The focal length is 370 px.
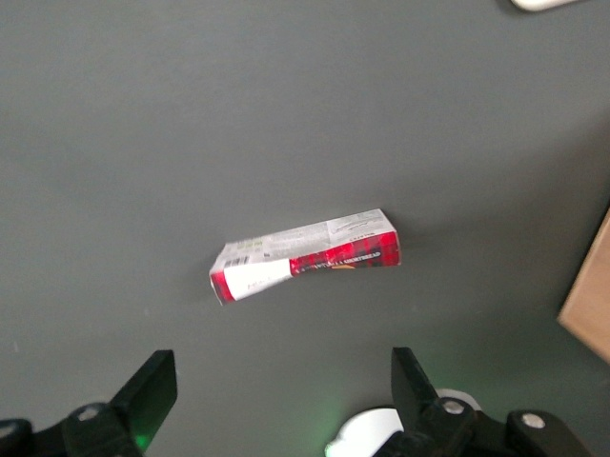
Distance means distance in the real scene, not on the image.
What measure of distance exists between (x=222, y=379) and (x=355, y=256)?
1.079 feet

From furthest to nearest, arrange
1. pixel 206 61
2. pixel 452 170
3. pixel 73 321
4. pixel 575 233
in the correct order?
pixel 73 321 → pixel 575 233 → pixel 452 170 → pixel 206 61

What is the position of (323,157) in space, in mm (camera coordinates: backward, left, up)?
(-462, -20, 95)

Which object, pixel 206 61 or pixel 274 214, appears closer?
pixel 206 61

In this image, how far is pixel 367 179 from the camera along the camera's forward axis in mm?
472

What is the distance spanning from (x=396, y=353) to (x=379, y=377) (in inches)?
18.59

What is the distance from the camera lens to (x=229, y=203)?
479mm

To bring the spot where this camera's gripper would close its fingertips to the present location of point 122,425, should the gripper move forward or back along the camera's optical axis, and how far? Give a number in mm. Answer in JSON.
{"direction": "back", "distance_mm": 61}

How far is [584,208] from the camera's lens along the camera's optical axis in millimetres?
488

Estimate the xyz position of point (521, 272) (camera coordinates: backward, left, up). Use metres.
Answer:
(-0.518, -0.301, -0.055)

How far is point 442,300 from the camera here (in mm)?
530

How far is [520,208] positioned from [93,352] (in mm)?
645

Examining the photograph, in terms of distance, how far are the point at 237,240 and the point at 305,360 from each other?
21.5 centimetres

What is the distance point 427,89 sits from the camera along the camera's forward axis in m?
0.437

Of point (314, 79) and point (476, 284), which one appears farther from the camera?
point (476, 284)

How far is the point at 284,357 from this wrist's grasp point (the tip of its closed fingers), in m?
0.419

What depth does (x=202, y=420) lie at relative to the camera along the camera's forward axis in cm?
60.0

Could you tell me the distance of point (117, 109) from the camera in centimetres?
43.9

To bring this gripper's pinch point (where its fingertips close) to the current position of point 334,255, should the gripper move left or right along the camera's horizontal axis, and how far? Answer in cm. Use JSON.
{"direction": "right", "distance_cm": 4.0}

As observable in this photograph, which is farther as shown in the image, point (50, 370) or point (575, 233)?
point (50, 370)

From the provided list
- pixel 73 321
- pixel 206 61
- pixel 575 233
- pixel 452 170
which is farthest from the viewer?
pixel 73 321

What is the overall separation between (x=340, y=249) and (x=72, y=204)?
0.355 metres

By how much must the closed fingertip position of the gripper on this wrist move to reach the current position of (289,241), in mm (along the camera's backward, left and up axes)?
(-287, 10, 43)

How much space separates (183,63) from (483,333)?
0.549 metres

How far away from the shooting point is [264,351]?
55.6 centimetres

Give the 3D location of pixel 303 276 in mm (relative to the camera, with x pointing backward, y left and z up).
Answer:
(-515, 6, -60)

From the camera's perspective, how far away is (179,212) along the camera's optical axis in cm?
48.3
